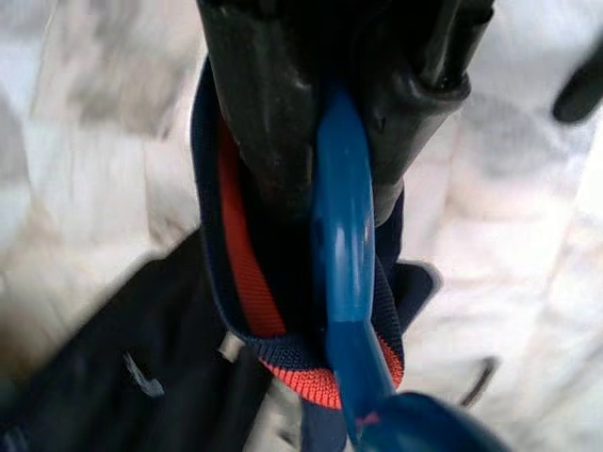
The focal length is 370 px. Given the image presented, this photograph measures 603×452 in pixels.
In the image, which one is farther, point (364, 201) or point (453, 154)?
point (453, 154)

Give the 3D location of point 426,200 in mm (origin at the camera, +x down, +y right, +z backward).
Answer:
(-65, 268, -806)

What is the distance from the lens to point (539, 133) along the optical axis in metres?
0.726

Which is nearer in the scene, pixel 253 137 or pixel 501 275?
pixel 253 137

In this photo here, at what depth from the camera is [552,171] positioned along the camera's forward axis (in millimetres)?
750

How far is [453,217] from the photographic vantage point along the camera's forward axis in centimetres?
81.2

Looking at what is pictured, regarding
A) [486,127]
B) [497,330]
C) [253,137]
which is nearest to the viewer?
[253,137]

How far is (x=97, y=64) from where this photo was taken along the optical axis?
824mm

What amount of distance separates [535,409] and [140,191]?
45.09 inches

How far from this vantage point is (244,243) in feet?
0.268

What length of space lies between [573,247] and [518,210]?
0.491 ft

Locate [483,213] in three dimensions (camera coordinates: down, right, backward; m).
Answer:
(-0.036, 0.390, -0.800)

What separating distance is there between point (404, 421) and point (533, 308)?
962 millimetres

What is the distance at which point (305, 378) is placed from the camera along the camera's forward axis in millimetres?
80

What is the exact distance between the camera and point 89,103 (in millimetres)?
858

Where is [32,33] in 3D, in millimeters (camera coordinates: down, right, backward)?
(-436, -596, -826)

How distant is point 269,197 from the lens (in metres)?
0.077

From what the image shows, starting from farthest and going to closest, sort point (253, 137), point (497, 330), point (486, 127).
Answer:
point (497, 330), point (486, 127), point (253, 137)

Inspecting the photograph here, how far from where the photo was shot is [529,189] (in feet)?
2.521

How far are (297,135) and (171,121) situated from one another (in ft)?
2.834

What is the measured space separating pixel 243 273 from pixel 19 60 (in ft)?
3.526

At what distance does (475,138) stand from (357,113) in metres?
0.782
